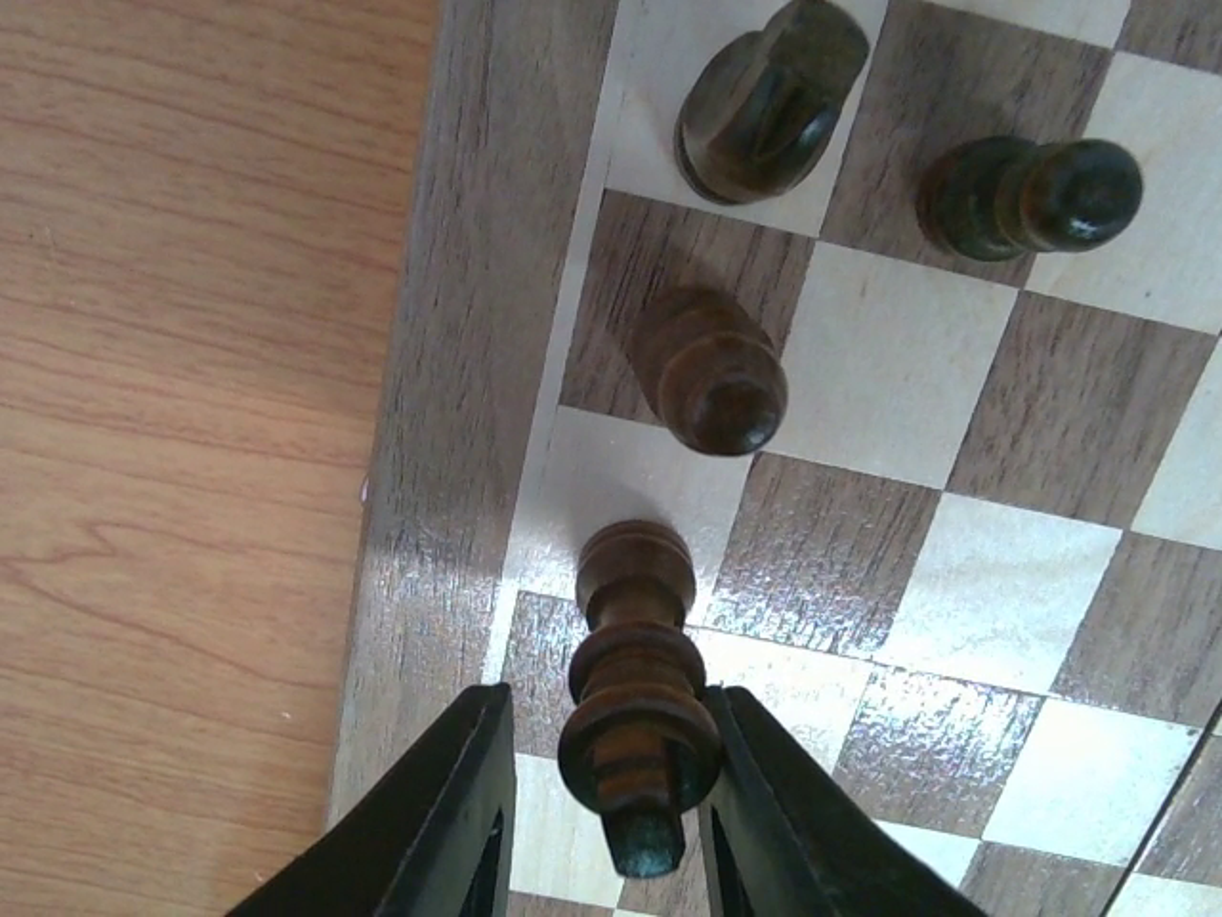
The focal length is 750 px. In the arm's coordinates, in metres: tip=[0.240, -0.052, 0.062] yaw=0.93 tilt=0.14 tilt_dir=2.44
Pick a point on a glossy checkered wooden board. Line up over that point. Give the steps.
Glossy checkered wooden board: pixel (961, 574)
Where the gripper would land: (609, 731)
Gap right in the image ≈ 0.055 m
Gap up in the image ≈ 0.010 m
Image right, in the arm's axes = (cos(yaw), sin(yaw)) = (cos(0.93), sin(0.93)) = (0.598, 0.802)
Image up, in the arm's axes = (-sin(yaw), cos(yaw)) = (-0.802, 0.598)
Move = gap right · image right + gap up · image up = 0.055 · (0.598, 0.802) + 0.010 · (-0.802, 0.598) = (0.025, 0.050) m
New position = tip + move = (0.240, -0.052) + (0.025, 0.050) = (0.265, -0.002) m
Distance to move = √(0.025² + 0.050²) = 0.056 m
Already lined up (within 0.02 m)? 0.056 ≥ 0.02, so no
